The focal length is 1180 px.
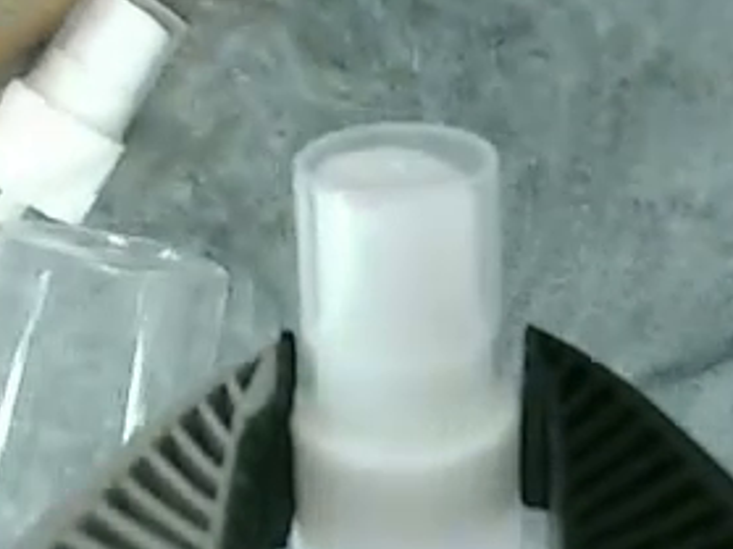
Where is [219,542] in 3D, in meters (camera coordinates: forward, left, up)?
(0.101, 0.012, -0.022)

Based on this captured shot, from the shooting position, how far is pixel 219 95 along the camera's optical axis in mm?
235

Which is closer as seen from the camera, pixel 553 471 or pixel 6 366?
pixel 553 471

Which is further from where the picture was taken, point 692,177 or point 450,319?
point 692,177

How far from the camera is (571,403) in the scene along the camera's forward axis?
0.391ft

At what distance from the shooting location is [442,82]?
0.229 metres

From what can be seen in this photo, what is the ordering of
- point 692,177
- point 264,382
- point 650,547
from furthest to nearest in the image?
1. point 692,177
2. point 264,382
3. point 650,547

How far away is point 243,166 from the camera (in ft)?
0.769

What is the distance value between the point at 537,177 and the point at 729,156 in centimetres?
3.7

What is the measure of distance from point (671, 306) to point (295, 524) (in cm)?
11.6

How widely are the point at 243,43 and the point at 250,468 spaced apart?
0.139m

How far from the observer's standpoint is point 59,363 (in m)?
0.239

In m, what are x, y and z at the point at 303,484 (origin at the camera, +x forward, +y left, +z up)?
(0.124, 0.006, -0.022)

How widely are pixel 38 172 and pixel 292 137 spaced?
48 millimetres

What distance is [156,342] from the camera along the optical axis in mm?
236

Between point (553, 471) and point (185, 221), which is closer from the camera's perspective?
point (553, 471)

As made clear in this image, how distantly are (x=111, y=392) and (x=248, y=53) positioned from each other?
0.235 ft

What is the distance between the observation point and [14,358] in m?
0.241

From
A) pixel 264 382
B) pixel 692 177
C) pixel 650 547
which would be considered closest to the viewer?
pixel 650 547

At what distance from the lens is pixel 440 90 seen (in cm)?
22.9

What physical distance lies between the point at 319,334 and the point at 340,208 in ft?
0.048

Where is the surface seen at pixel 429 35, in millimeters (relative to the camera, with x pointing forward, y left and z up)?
(229, -12, 47)

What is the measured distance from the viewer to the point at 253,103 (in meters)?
0.234
